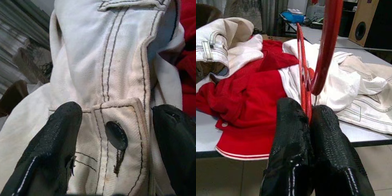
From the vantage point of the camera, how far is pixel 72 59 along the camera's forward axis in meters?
0.135

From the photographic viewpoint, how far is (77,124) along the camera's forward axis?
0.099 metres

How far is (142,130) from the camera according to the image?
0.082 meters

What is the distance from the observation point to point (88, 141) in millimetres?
119

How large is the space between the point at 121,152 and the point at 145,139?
0.058 feet

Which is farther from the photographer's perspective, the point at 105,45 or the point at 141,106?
the point at 105,45

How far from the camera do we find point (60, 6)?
0.171 m

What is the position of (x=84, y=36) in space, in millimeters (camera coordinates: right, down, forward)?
(-11, -49, 131)

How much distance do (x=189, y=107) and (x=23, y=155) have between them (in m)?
0.133

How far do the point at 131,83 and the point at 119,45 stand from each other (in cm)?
2.9

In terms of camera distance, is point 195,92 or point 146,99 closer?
point 146,99

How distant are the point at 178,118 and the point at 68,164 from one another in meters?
0.056

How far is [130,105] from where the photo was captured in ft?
0.287

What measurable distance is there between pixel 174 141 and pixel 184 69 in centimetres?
8.5

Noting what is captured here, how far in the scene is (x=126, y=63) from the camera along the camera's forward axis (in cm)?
10.3

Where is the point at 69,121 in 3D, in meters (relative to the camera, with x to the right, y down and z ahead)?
(-0.014, 0.012, 0.082)

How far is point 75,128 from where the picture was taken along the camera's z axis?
95 mm

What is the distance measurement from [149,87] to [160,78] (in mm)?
45

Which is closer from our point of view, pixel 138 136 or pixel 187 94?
pixel 138 136

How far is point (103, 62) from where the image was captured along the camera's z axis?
0.114m

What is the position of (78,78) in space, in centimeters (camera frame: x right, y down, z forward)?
(-1.5, -1.4, 12.7)
